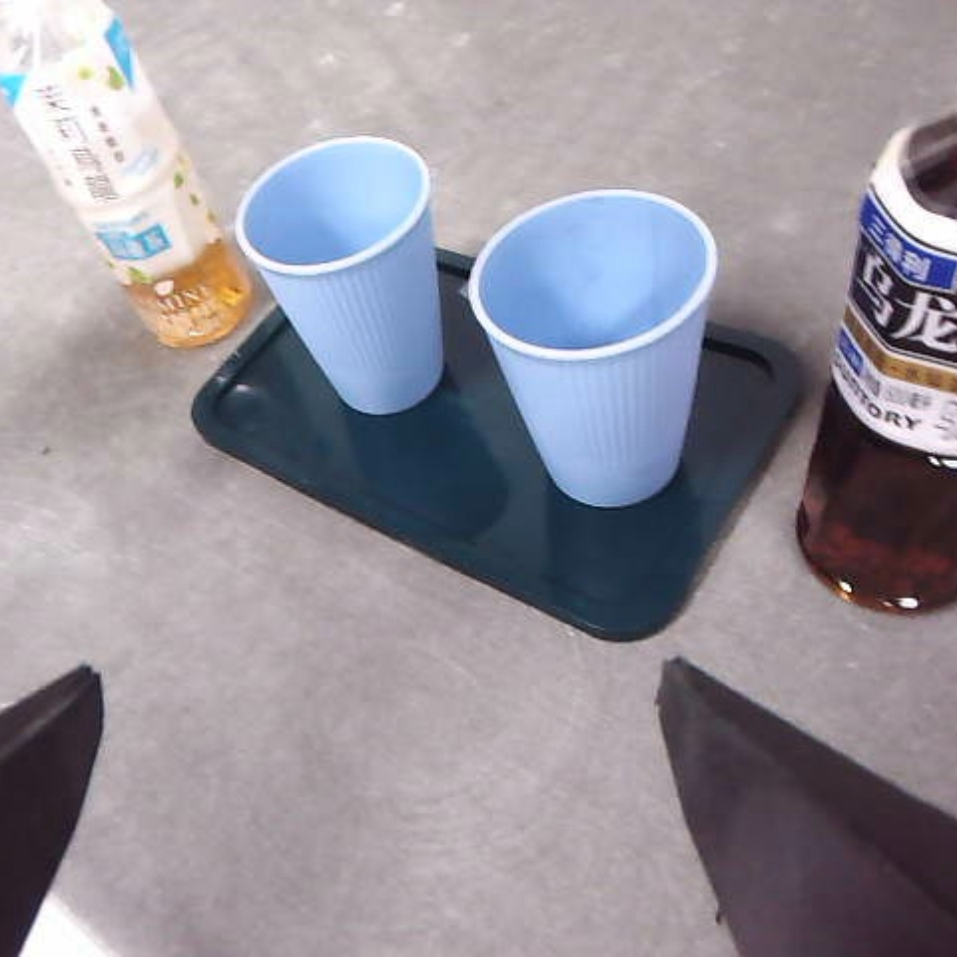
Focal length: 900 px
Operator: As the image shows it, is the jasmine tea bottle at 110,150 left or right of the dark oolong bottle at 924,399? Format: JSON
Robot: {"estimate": "left"}
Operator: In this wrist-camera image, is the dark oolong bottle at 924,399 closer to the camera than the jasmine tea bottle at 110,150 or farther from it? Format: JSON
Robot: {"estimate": "closer"}
